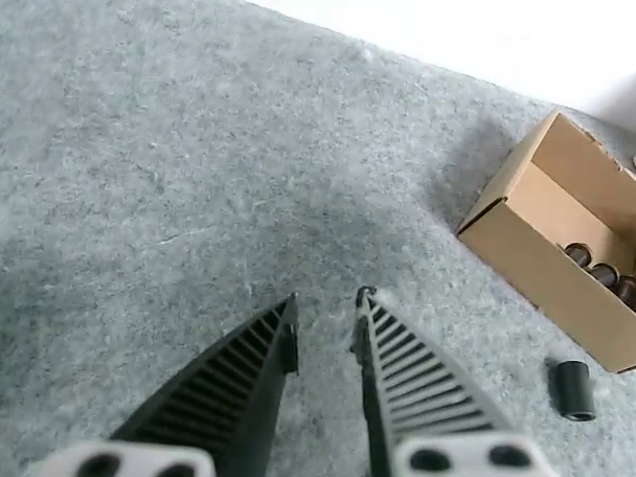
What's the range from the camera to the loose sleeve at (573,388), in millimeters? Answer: 300 mm.
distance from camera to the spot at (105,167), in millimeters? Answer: 261 mm.
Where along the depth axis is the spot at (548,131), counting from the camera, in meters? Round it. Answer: 0.42 m.
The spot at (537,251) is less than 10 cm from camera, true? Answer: No.
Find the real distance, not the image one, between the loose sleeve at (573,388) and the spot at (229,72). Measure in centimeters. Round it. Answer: 31 cm.
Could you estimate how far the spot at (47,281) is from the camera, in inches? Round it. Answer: 9 in.
